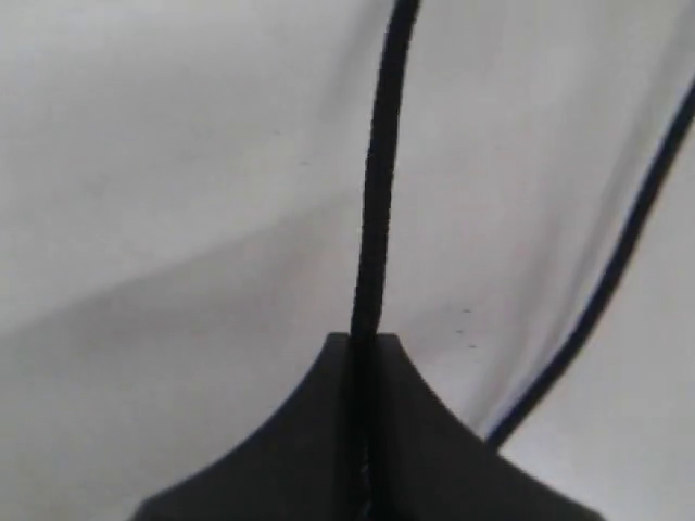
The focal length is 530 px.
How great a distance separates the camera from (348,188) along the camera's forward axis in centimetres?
17.0

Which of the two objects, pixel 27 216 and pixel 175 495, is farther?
pixel 27 216

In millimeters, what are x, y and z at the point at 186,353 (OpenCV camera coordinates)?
(-50, 36, 169)

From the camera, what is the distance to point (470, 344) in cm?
20.9

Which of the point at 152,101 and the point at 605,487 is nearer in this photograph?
the point at 152,101

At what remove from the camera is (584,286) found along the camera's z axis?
22.0 cm

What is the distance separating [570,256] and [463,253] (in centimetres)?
5.0

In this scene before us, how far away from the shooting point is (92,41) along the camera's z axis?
0.134 m

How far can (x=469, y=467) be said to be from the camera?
67 millimetres

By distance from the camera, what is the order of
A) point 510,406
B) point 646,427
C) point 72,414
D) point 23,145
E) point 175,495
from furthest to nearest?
point 646,427, point 510,406, point 72,414, point 23,145, point 175,495

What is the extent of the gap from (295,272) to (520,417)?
4.95 inches

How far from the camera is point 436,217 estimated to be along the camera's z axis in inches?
7.28

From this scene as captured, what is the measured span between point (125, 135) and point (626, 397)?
0.242 metres

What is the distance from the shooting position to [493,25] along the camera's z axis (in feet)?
0.557

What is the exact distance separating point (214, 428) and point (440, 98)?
0.432 ft

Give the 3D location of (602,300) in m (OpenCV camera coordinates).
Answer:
(0.107, 0.026, 0.226)

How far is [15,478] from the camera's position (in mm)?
162

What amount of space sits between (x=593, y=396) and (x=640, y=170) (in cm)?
10.4

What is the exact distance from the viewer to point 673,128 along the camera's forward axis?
0.209 metres

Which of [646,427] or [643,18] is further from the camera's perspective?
[646,427]

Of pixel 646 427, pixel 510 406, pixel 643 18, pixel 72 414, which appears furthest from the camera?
pixel 646 427

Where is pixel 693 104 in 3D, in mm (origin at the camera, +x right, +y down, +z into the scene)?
(133, -51, 208)

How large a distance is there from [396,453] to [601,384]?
8.19 inches
